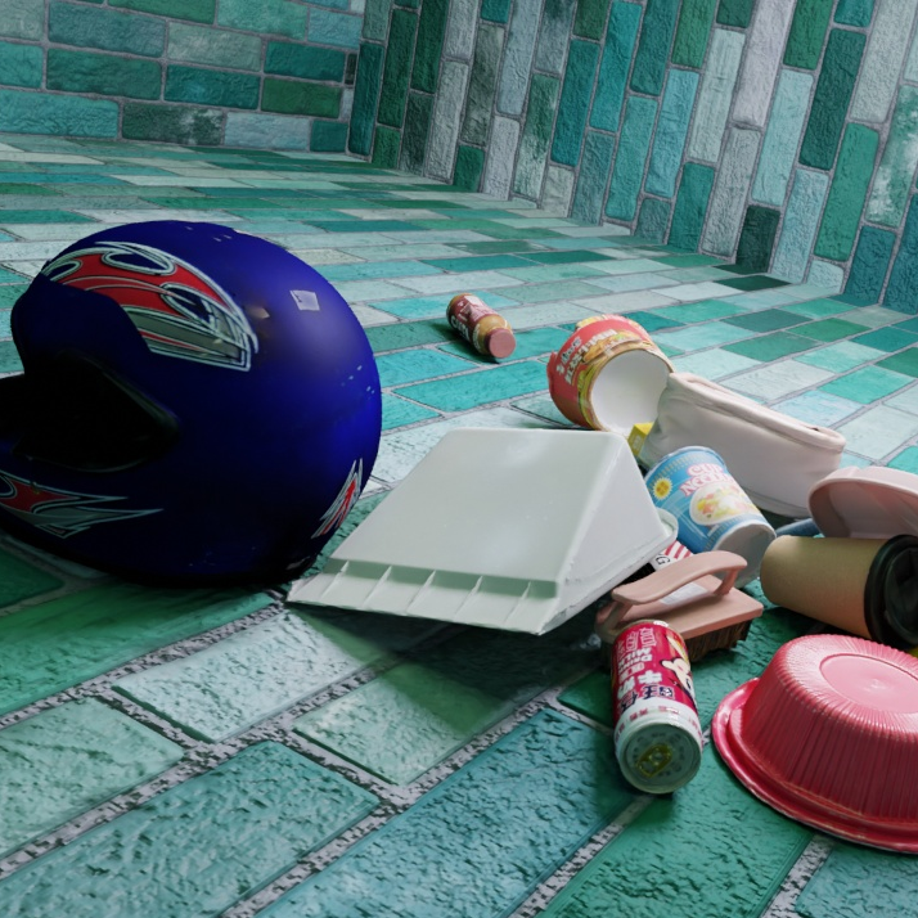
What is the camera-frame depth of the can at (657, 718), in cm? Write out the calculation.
Edges: (644, 620), (666, 794)
Physical span across the line of sight ≈ 11.2 cm
Span in the image = √((666 - 644)² + (794 - 620)²) = 175 px
Focal length ≈ 1180 px
Distance = focal length × physical span / span in the image = 1180 × 11.2 / 175 = 75.5 cm
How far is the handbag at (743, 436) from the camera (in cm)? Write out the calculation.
Edges: (659, 400), (838, 468)
Physical span across the line of sight ≈ 20.3 cm
Span in the image = √((838 - 659)² + (468 - 400)²) = 191 px
Distance = focal length × physical span / span in the image = 1180 × 20.3 / 191 = 125.4 cm
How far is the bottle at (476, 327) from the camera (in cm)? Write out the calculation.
Edges: (452, 297), (510, 354)
Physical span across the line of sight ≈ 11.4 cm
Span in the image = √((510 - 452)² + (354 - 297)²) = 81 px
Distance = focal length × physical span / span in the image = 1180 × 11.4 / 81 = 166.1 cm
